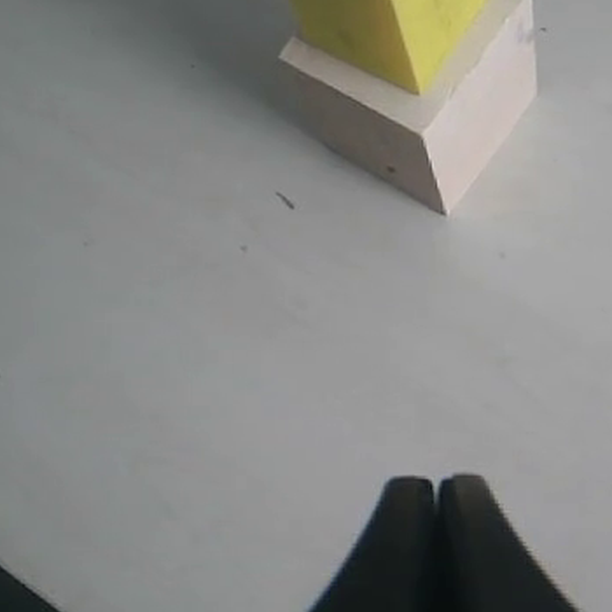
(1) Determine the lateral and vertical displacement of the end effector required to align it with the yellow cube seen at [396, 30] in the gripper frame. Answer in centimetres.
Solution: Left 1.0 centimeters, up 5.6 centimeters
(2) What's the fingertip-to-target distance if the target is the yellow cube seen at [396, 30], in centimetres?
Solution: 23.7 centimeters
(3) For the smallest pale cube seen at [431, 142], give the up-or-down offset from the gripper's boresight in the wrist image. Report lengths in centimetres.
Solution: Up 1.1 centimeters
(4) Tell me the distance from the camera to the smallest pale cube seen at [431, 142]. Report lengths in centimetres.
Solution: 35.9 centimeters
